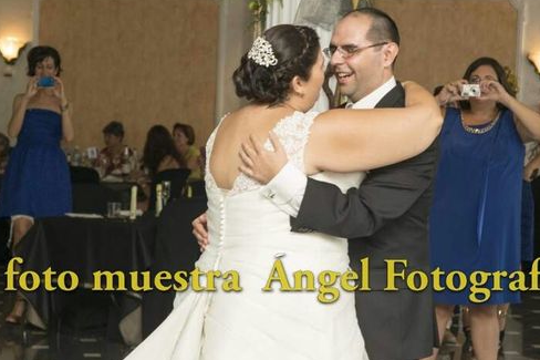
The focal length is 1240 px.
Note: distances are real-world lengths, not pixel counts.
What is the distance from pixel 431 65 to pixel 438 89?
6838mm

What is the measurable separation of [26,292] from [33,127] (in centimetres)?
112

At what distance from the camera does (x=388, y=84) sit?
11.6 feet

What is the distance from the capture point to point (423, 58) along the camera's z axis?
13697mm

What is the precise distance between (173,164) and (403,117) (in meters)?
7.98

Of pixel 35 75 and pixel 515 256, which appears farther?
pixel 35 75

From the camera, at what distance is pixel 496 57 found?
13448 millimetres

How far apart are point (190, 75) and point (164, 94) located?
0.39m

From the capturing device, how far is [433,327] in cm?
367

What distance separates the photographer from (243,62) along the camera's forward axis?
3.20 m

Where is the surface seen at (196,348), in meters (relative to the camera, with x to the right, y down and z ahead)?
(-0.19, 0.44, 3.25)

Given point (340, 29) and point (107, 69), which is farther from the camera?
point (107, 69)

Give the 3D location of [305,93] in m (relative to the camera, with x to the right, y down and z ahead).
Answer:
(0.09, -0.22, 3.22)

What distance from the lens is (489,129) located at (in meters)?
5.70

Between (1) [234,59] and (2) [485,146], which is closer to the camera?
(2) [485,146]

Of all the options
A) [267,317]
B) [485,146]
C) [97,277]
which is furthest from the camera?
[97,277]

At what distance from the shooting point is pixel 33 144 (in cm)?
841

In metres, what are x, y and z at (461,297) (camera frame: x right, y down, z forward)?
(0.90, 0.55, 5.82)

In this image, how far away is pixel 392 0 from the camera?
543 inches

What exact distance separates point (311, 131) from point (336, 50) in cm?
47

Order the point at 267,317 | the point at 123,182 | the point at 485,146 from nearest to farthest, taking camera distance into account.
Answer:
the point at 267,317 < the point at 485,146 < the point at 123,182

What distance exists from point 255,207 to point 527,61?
10561 millimetres

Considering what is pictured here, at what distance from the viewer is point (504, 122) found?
18.7 feet
